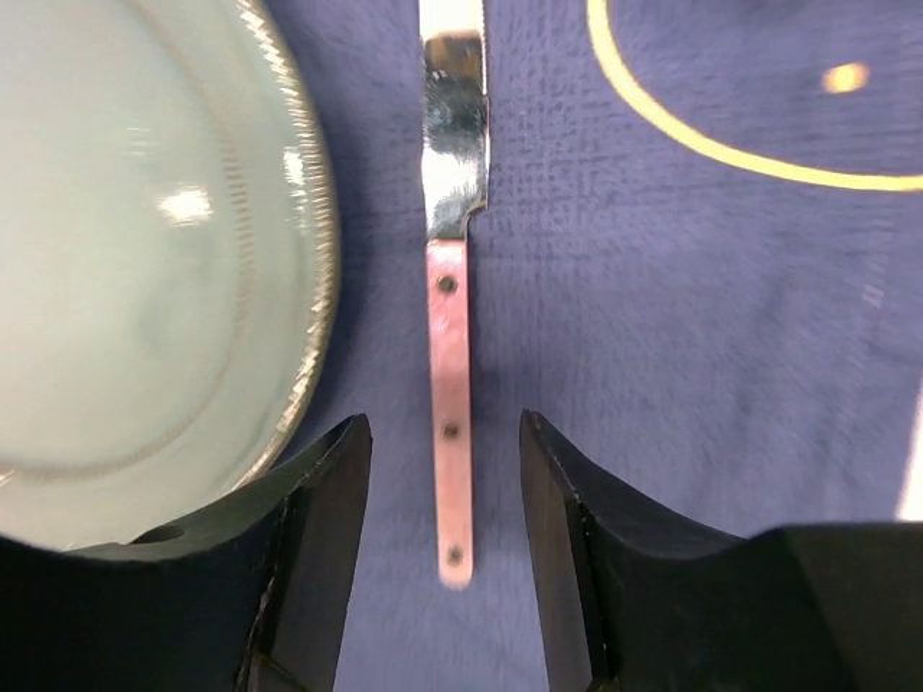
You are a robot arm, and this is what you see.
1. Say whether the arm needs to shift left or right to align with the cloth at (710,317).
right
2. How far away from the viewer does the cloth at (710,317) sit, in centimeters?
16.4 centimeters
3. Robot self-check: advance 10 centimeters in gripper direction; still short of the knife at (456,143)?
no
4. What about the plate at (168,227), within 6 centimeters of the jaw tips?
no
